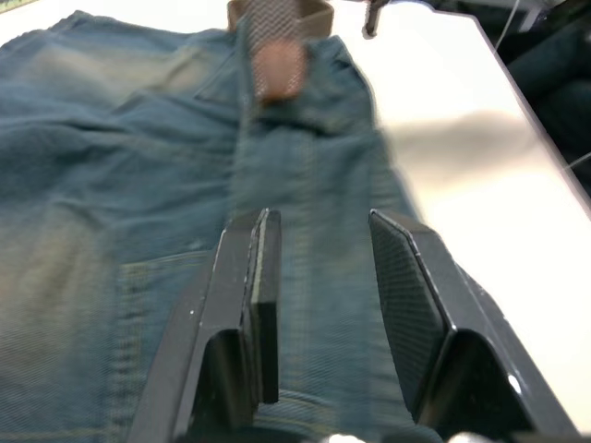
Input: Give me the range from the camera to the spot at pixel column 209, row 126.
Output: 0.29 m
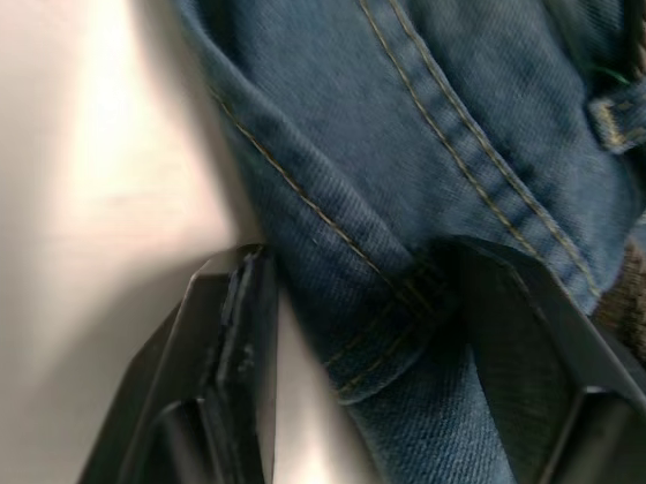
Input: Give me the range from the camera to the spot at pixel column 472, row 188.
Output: 0.10 m
